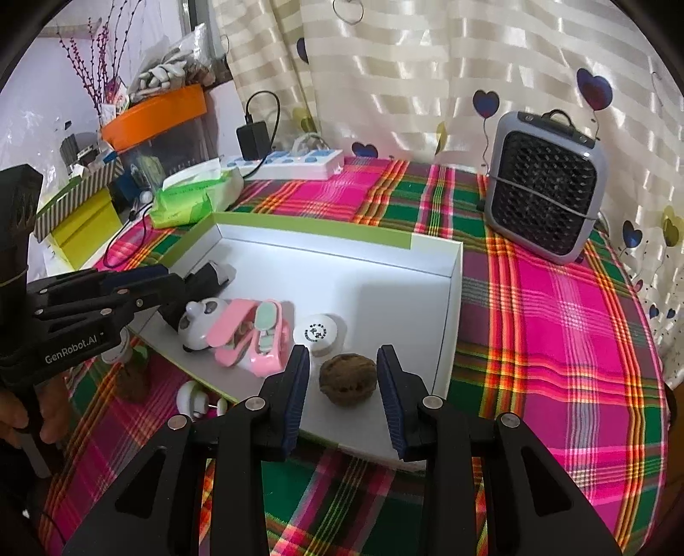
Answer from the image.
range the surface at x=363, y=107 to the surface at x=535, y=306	369 mm
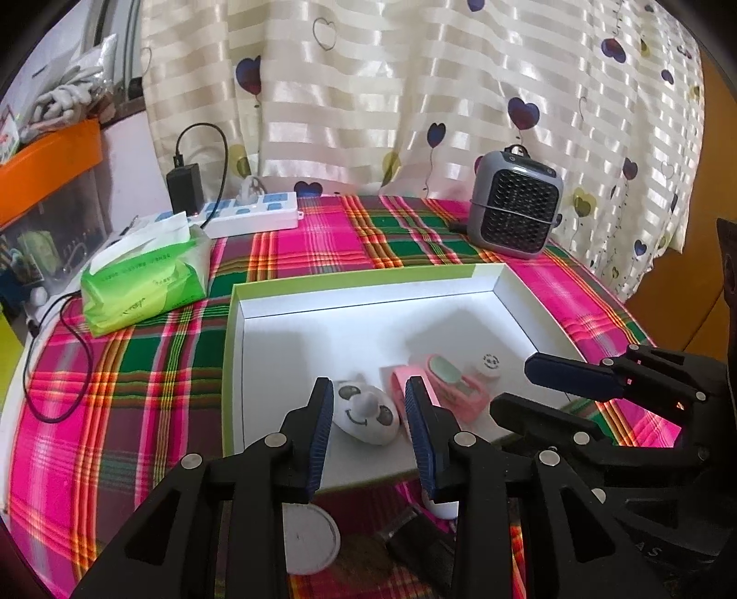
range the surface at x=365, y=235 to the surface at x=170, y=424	289 mm
